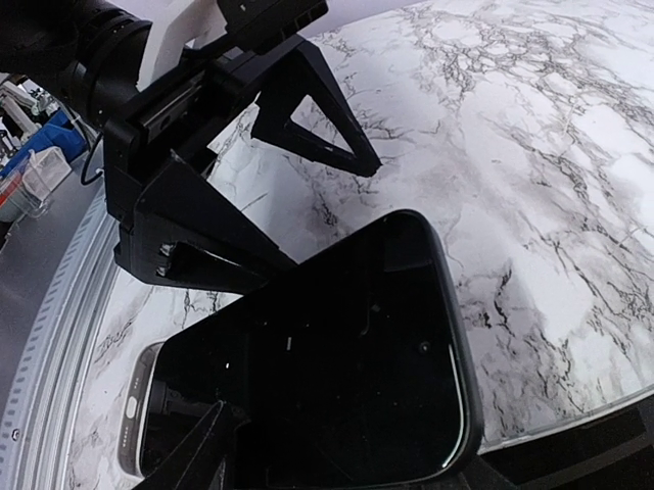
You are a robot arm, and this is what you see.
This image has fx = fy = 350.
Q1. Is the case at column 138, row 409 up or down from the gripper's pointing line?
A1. down

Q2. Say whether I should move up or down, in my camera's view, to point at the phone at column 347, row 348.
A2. up

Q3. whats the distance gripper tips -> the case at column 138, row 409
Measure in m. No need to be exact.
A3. 0.12 m

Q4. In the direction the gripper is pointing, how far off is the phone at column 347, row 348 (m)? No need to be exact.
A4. 0.01 m

